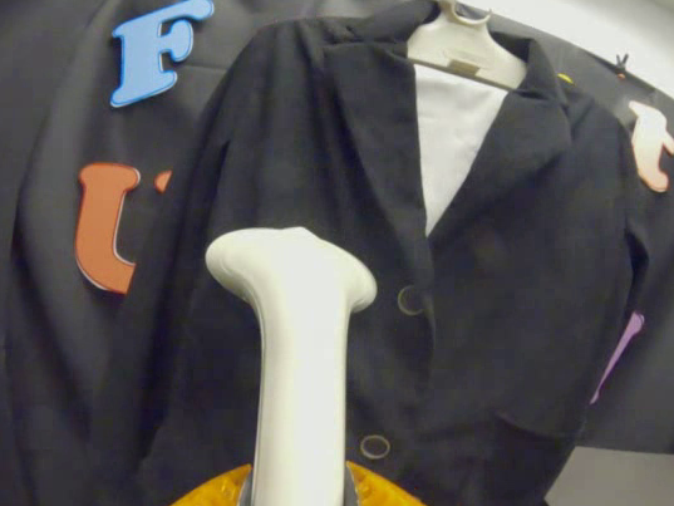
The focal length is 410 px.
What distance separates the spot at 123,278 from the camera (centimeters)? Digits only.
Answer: 70.3
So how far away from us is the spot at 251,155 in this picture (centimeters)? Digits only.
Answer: 28.1
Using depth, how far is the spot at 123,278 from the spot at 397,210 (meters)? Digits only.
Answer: 0.630
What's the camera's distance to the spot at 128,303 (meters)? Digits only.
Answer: 0.284
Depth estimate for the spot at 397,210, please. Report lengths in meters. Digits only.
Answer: 0.269
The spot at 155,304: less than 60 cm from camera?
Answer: yes
